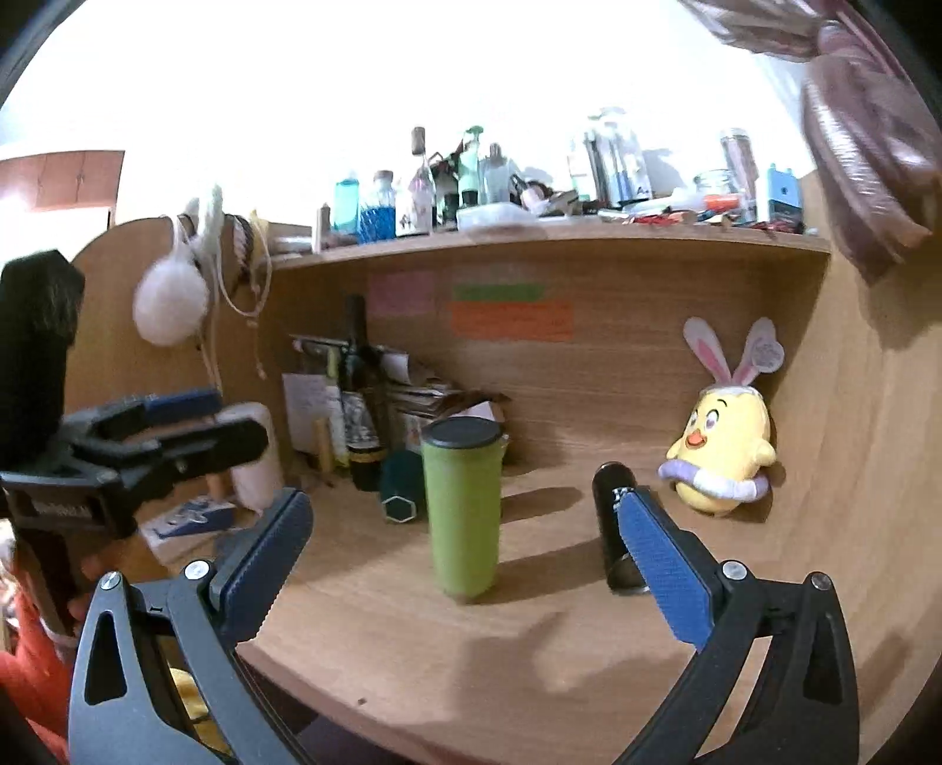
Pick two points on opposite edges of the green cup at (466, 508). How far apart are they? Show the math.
Actual size ≈ 6.1 cm
Edge pixels: (427, 508), (500, 508)
Size in pixels = 500 - 427 = 73 px
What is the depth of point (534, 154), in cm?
50.4
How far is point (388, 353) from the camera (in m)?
0.546
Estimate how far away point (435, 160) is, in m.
0.503
